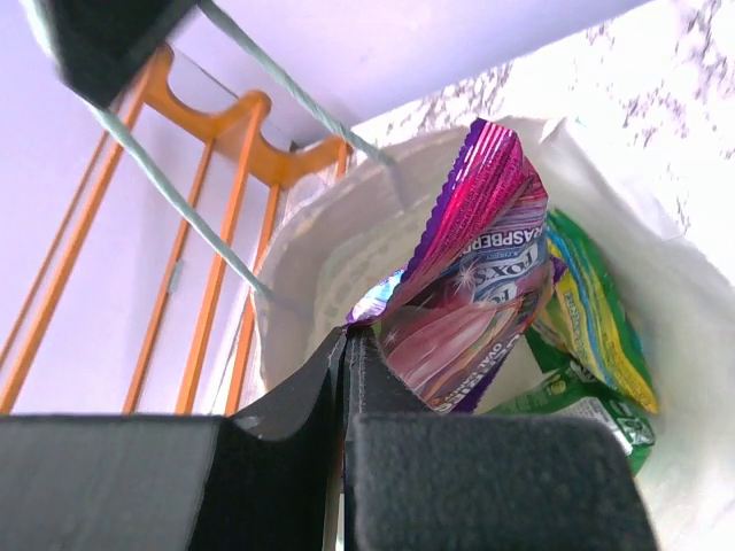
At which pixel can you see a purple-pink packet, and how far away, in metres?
(471, 287), 0.154 metres

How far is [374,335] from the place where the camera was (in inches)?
5.27

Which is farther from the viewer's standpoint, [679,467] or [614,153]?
[614,153]

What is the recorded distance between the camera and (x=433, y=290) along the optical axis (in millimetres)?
152

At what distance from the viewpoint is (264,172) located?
762 mm

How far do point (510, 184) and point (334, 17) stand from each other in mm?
602

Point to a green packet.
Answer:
[586, 339]

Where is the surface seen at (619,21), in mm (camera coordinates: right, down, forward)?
(273, -287, 491)

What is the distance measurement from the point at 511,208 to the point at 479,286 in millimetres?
29

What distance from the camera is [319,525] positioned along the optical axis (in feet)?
0.22

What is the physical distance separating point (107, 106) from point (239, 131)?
587 mm

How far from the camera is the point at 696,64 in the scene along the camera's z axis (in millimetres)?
413

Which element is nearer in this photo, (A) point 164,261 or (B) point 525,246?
(B) point 525,246

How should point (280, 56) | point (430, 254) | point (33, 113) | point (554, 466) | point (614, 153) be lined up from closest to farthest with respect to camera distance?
point (554, 466) → point (430, 254) → point (614, 153) → point (33, 113) → point (280, 56)

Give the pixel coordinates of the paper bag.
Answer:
[333,253]

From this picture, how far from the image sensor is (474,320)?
0.520 ft

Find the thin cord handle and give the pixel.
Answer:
(172, 189)

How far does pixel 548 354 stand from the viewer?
0.34 metres

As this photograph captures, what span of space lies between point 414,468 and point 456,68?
0.72 meters

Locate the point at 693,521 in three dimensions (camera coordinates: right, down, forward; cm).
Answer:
(20.8, 15.5, 28.9)

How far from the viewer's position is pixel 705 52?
412mm
